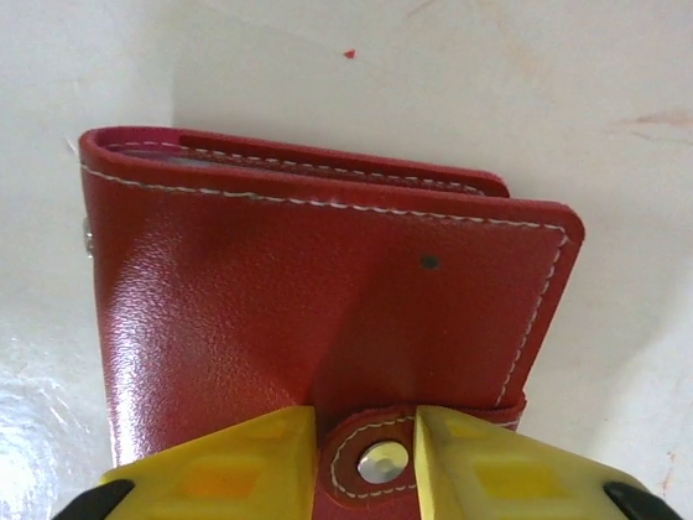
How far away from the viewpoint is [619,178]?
3.28 inches

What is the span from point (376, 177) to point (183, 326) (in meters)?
0.04

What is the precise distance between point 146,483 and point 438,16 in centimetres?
7.8

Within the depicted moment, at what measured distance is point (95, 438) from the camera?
0.388 ft

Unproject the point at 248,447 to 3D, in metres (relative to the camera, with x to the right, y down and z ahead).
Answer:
(-0.015, 0.028, 0.074)

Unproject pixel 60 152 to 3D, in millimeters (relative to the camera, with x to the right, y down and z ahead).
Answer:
(-51, -19, 87)

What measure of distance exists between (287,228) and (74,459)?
9.4 centimetres

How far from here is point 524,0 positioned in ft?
0.24

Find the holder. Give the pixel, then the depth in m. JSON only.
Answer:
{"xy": [302, 295], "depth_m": 0.076}

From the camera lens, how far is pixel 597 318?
0.315 ft

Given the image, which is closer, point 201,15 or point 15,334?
point 201,15

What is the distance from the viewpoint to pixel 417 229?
72 mm

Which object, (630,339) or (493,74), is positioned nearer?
(493,74)

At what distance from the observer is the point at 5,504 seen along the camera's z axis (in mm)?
131

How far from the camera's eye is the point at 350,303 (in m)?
0.08

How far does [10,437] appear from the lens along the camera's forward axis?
119 mm

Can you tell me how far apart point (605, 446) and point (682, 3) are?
0.09m
